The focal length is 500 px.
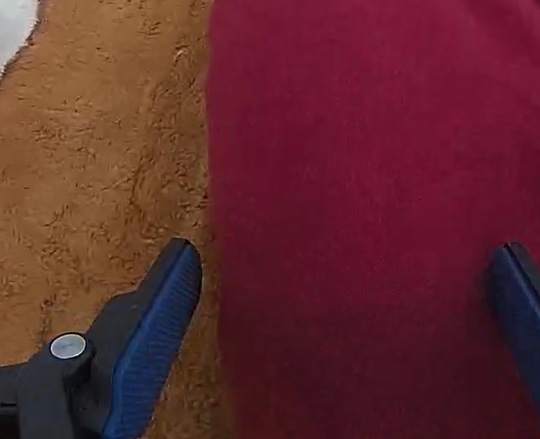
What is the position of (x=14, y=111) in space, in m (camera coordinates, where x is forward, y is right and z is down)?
(0.183, -0.108, -0.040)

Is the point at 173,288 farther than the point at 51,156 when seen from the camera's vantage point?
No

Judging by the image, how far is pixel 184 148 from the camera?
18.2cm

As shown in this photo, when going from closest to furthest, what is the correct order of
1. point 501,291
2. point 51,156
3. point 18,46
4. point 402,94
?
1. point 501,291
2. point 402,94
3. point 51,156
4. point 18,46

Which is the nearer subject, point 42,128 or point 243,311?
point 243,311

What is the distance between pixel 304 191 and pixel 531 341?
59 millimetres

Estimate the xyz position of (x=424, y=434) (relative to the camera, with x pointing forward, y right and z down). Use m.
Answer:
(0.095, 0.031, 0.047)

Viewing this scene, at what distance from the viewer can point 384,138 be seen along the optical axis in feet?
0.385

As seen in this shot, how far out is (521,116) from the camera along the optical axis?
0.398ft

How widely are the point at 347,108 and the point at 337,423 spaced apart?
0.243 feet

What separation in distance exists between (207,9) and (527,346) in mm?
193

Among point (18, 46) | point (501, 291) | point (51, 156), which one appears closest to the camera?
point (501, 291)

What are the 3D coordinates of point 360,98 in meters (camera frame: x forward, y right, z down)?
(0.120, 0.023, -0.030)

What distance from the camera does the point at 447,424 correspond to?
3.76 inches

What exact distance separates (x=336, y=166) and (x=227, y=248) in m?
0.032

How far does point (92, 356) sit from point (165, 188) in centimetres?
10.2

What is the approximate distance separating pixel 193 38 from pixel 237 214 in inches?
4.74

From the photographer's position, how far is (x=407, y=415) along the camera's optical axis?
0.097 m

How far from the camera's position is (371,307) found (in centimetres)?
10.4

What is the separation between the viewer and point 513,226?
0.369 feet

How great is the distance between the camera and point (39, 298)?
0.156 meters

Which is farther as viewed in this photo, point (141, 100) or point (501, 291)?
point (141, 100)

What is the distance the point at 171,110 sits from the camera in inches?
7.38
